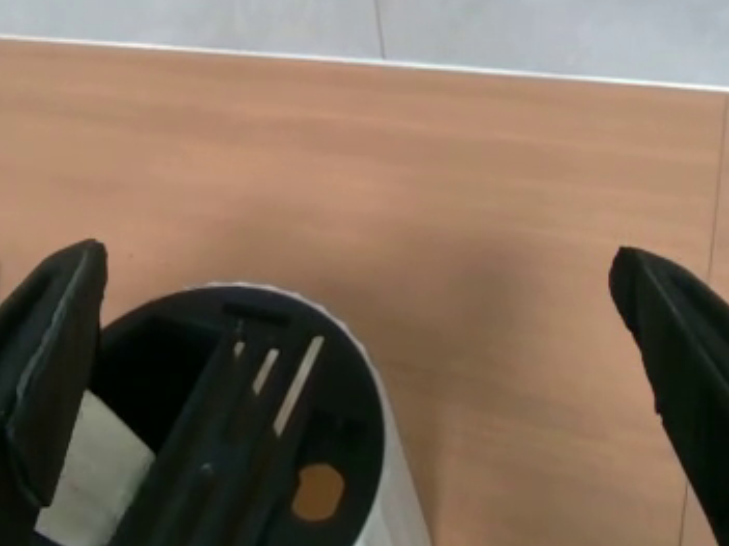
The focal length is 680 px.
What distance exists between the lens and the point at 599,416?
456 millimetres

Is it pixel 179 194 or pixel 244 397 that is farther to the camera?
pixel 179 194

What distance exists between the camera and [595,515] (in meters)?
0.414

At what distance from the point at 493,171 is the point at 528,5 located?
14.8cm

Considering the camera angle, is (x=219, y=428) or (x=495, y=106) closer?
(x=219, y=428)

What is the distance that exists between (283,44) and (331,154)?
0.523ft

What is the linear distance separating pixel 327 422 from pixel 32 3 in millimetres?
803

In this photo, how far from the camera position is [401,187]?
0.627 m

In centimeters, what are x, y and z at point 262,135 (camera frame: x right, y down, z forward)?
(-10.8, -14.4, 70.9)

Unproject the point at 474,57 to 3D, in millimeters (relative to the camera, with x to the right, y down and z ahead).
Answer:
(105, -210, 670)

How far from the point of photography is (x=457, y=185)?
0.618 meters

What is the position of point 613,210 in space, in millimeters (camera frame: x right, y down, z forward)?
(203, -51, 573)

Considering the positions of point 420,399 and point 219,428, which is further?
point 420,399

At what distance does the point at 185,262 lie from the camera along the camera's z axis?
60.2 cm

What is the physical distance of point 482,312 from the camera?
0.521m

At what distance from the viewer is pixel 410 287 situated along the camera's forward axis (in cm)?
54.7

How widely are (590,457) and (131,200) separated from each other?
0.485 metres

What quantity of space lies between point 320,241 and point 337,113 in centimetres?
17.6

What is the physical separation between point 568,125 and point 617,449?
0.315m

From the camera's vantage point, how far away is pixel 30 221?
67.8 centimetres

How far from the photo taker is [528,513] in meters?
0.418

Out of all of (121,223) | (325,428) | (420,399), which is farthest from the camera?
(121,223)

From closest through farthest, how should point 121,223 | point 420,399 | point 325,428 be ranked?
1. point 325,428
2. point 420,399
3. point 121,223
